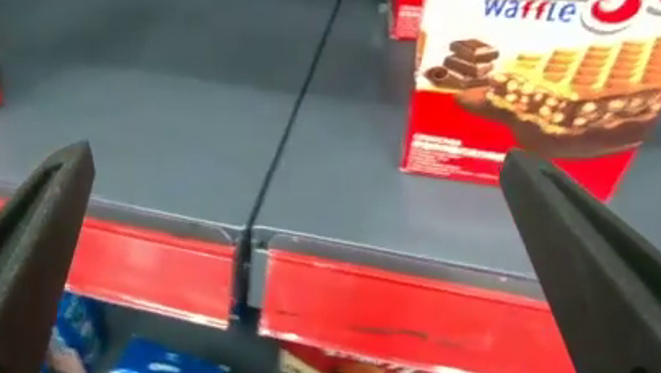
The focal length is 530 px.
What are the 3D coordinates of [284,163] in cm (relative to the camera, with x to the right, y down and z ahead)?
(-2.5, -1.2, 28.3)

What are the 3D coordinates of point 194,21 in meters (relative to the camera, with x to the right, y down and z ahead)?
(-0.108, -0.130, 0.407)

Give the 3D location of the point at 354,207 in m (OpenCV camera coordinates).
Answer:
(0.010, 0.010, 0.260)

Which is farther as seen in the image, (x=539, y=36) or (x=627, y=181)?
(x=627, y=181)

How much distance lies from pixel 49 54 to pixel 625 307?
0.39m

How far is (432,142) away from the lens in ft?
0.88

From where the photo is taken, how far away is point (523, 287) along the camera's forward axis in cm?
23.1

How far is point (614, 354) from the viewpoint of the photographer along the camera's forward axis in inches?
3.54

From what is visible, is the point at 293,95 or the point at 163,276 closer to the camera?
the point at 163,276

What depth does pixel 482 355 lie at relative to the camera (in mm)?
237

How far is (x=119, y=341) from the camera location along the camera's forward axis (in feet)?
2.12

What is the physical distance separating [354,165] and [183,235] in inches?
3.79

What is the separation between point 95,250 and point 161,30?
21.1 cm

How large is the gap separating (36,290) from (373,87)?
28.4 cm

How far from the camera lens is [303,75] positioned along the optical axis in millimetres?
352

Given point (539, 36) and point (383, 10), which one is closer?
point (539, 36)

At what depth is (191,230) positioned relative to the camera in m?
0.25

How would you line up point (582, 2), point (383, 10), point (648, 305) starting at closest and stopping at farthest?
point (648, 305) → point (582, 2) → point (383, 10)

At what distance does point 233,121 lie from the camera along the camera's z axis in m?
0.31

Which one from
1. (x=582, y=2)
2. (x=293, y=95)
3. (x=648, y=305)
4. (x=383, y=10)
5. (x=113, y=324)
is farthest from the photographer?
(x=113, y=324)

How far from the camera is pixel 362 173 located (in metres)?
0.28

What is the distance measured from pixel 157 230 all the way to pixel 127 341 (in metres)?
0.46

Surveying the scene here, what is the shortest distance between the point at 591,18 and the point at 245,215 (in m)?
0.17
